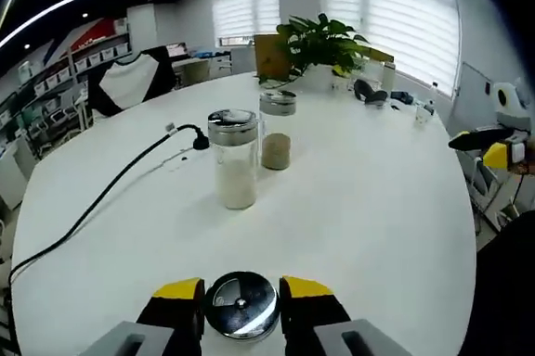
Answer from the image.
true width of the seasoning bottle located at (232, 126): 47 millimeters
